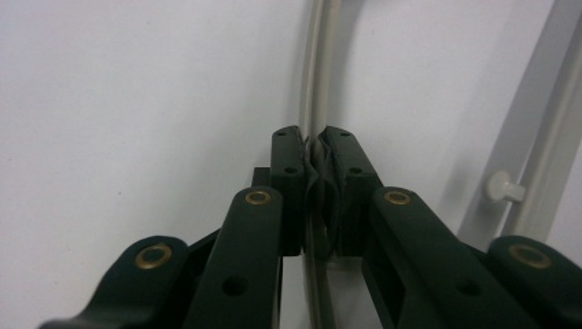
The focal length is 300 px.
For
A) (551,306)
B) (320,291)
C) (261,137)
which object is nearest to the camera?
(551,306)

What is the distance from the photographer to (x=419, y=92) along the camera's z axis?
11.2 centimetres

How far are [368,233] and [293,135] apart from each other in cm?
4.0

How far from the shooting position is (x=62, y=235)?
0.402ft

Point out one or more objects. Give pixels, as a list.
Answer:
- thin hanger rod (323, 70)

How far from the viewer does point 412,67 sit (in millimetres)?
113

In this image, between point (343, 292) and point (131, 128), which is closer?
point (343, 292)

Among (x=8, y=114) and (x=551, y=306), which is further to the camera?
(x=8, y=114)

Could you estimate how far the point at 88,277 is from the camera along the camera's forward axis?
0.388 feet

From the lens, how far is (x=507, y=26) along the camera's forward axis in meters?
0.111

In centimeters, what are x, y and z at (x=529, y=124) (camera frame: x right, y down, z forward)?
(8.3, -1.4, 10.4)

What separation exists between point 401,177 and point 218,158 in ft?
0.229

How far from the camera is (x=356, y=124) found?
0.371 feet

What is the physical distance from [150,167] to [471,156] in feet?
0.404

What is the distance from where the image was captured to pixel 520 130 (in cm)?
10.5

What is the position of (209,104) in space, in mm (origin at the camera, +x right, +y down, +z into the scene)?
(-34, -25, 122)

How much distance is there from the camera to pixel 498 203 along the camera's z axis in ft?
0.303
